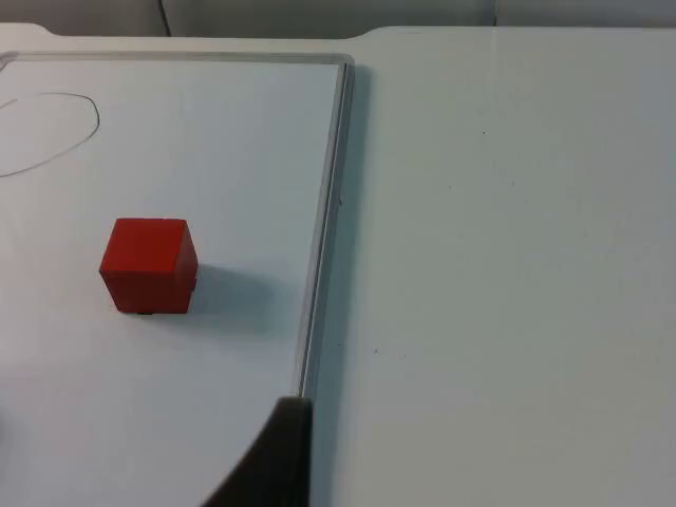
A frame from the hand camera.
Camera-wise, the red cube seen at column 149, row 265 or pixel column 90, row 41, which is closer?
Answer: the red cube seen at column 149, row 265
Please tell me the depth of pixel column 632, row 148 as seen from the camera.
Answer: 56.7 cm
Pixel column 507, row 389 and pixel column 75, row 195: which is further from the camera?
Answer: pixel column 75, row 195
Along the viewing direction, how far away is pixel column 551, row 187?
Answer: 54.0 cm
What distance is pixel column 469, row 293 from the camera at?
Answer: 47.1 cm
How far apart are pixel column 75, row 195 and the red cube seen at column 149, row 265 in real space, point to point?
Answer: 16.9 cm
How far is pixel column 123, row 262 from me, looking through this camera?
Answer: 43.4 cm
